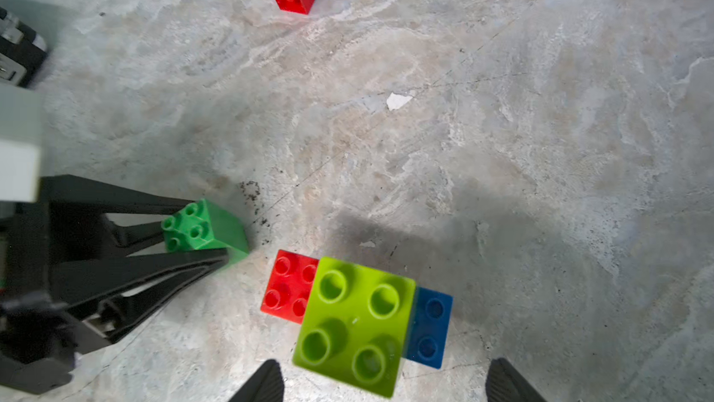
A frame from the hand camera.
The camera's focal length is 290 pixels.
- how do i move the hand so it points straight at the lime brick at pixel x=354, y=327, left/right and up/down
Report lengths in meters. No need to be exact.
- Left by 0.01 metres / up by 0.02 metres
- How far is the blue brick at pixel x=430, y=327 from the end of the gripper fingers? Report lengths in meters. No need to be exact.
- 0.05 metres
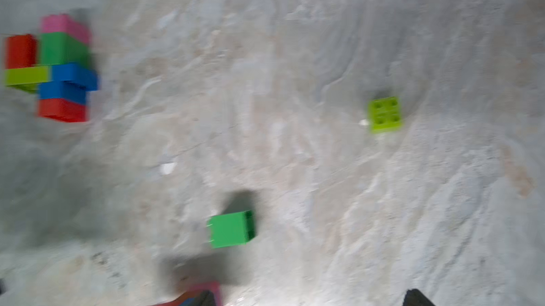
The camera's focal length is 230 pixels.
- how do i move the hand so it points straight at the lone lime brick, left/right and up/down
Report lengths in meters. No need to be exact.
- Right by 0.09 metres / up by 0.03 metres
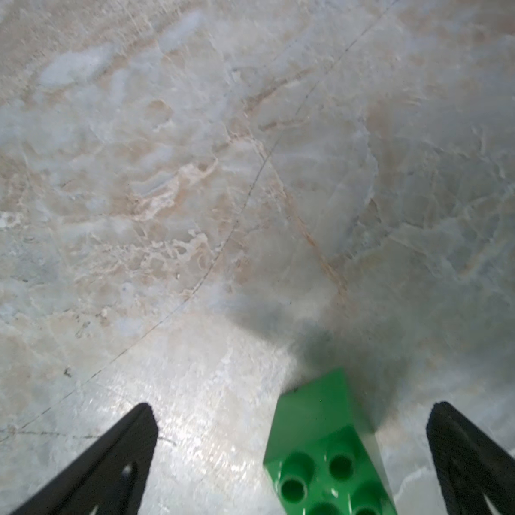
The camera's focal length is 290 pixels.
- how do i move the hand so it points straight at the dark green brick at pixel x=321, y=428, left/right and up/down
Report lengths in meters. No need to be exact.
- Right by 0.01 metres / down by 0.00 metres
